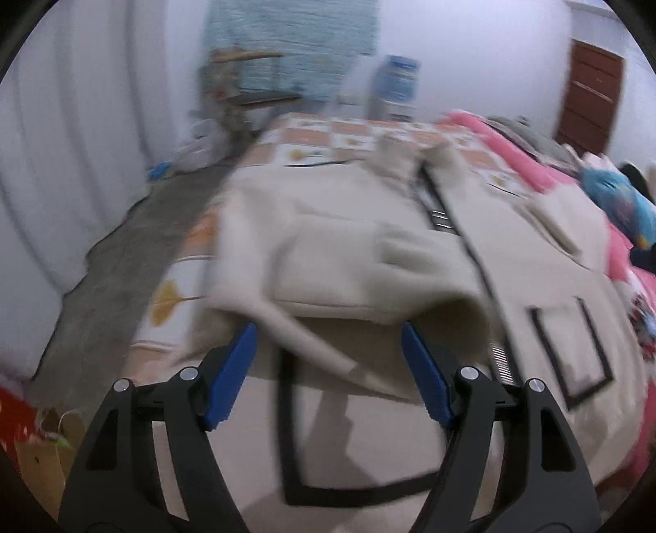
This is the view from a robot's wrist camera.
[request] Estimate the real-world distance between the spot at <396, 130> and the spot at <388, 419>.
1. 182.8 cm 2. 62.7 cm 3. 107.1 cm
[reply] 2. 62.7 cm
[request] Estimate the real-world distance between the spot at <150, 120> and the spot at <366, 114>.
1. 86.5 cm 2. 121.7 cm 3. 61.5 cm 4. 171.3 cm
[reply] 4. 171.3 cm
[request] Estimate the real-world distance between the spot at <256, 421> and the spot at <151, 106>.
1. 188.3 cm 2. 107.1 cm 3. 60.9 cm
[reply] 1. 188.3 cm
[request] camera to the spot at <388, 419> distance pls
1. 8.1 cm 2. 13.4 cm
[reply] 2. 13.4 cm
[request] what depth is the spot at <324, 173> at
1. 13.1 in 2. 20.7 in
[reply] 1. 13.1 in
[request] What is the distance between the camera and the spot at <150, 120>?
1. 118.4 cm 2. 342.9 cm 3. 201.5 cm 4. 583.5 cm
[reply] 1. 118.4 cm
